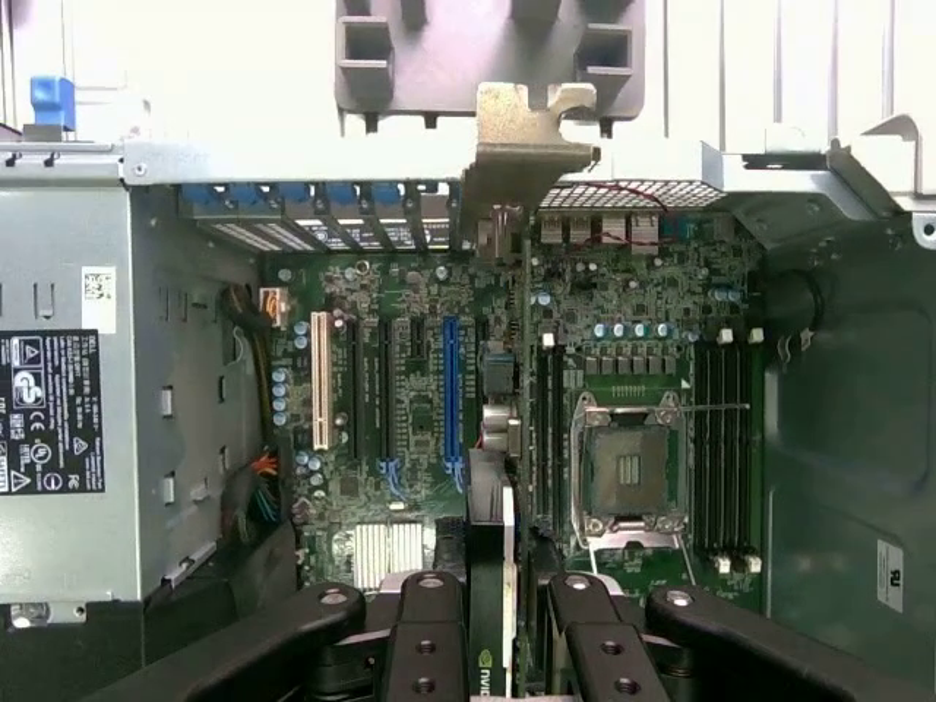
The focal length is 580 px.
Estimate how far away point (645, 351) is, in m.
0.375
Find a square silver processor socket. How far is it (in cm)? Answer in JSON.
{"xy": [631, 470], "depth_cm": 37.6}
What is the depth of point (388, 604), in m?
0.108
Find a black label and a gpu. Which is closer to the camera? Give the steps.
Black label: pixel (73, 395), depth ~ 22.2 cm
Gpu: pixel (492, 512), depth ~ 13.3 cm
Depths: 13.3 < 22.2
Answer: gpu
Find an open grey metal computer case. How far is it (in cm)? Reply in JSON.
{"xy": [848, 481], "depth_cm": 29.7}
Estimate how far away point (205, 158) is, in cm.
21.7
